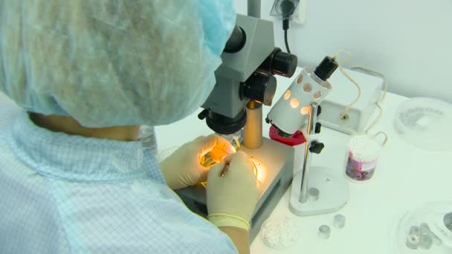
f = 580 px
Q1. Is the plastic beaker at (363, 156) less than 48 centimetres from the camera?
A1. No

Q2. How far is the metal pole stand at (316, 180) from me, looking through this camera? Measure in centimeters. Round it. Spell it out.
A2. One hundred twelve centimetres

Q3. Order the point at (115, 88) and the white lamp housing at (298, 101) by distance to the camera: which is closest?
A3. The point at (115, 88)

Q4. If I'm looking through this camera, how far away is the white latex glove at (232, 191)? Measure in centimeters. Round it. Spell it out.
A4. Ninety-seven centimetres

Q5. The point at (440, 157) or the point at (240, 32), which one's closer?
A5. The point at (240, 32)

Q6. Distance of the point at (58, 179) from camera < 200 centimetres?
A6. Yes

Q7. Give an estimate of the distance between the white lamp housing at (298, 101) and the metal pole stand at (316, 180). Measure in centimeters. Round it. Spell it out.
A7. Twenty-four centimetres

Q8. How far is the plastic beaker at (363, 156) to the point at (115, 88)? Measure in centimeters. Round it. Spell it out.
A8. Fifty-five centimetres

